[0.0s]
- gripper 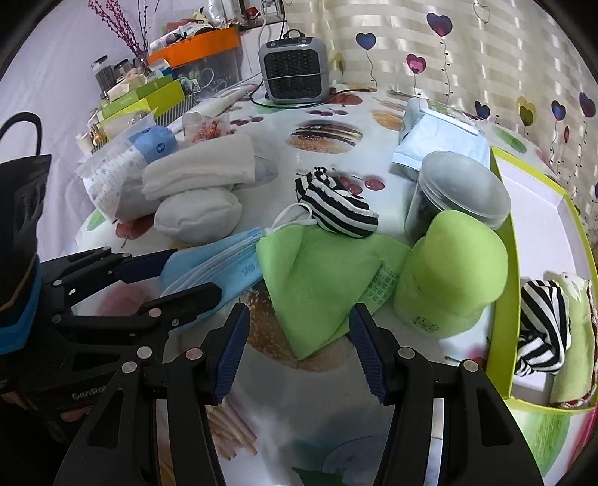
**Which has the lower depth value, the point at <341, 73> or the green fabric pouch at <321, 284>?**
The green fabric pouch at <321, 284>

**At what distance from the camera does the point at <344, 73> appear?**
0.445 m

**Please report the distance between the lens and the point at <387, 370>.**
0.069 m

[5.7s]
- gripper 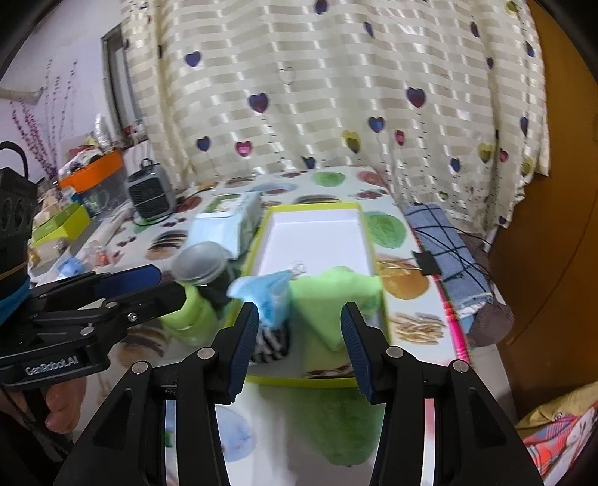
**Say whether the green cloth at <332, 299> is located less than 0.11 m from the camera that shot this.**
Nope

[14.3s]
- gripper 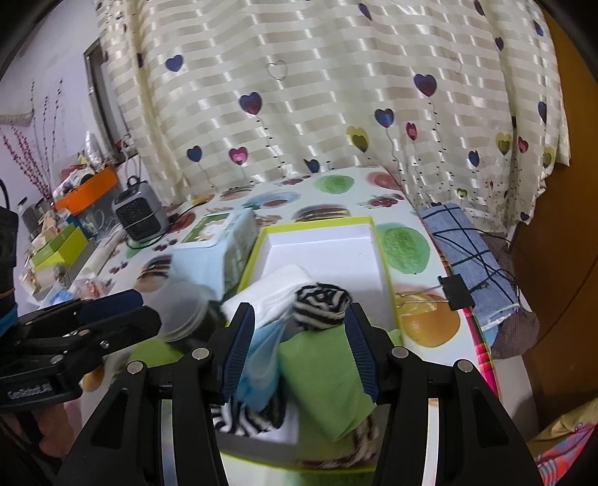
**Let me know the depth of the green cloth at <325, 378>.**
0.136 m

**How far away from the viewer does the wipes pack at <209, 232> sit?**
0.281 m

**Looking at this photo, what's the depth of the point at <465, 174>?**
0.509 m

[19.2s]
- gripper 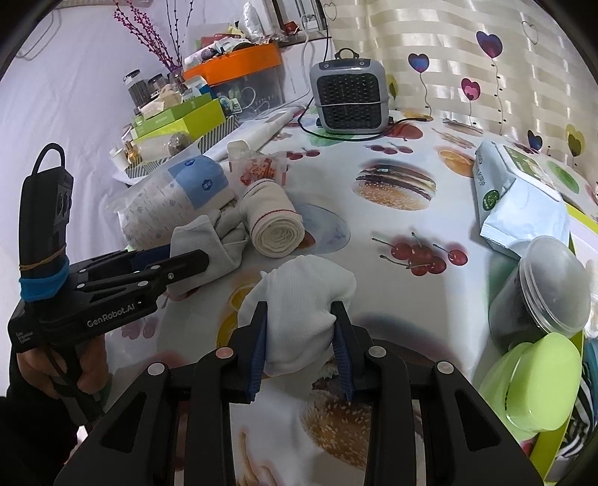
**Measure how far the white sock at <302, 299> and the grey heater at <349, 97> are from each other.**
0.322 m

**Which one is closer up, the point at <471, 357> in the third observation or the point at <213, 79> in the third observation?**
The point at <471, 357> in the third observation

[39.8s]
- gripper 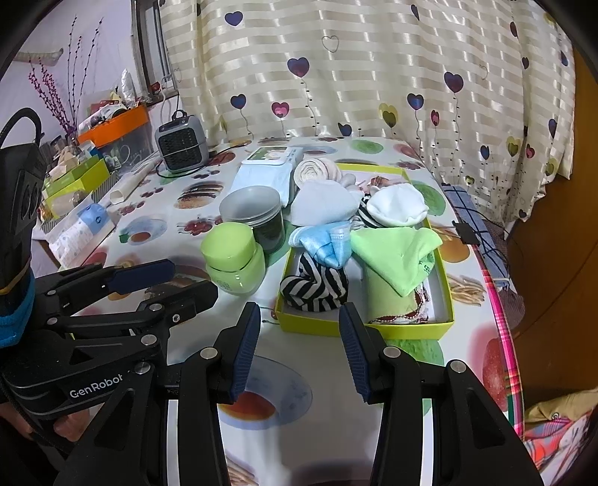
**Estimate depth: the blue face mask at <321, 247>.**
0.193 m

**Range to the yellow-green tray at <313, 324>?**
0.179 m

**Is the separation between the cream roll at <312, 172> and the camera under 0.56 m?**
Yep

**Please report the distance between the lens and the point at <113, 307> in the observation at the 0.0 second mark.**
0.158 m

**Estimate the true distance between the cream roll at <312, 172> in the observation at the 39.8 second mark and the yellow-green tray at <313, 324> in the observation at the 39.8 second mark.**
0.181 m

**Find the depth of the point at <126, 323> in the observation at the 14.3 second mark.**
0.095 m

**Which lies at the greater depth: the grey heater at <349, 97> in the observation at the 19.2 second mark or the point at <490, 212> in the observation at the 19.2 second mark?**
The grey heater at <349, 97> in the observation at the 19.2 second mark

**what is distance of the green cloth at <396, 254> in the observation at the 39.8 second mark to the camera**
0.196 m

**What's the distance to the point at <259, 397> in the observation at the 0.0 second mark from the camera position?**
0.113 m

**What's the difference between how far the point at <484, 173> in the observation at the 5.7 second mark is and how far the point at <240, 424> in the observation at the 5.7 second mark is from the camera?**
0.408 m

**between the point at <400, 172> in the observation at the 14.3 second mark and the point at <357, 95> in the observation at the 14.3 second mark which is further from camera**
The point at <400, 172> in the observation at the 14.3 second mark

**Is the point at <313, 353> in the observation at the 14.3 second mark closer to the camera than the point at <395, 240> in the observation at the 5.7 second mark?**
Yep

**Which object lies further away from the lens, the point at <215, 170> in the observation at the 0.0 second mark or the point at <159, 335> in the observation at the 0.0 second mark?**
The point at <215, 170> in the observation at the 0.0 second mark

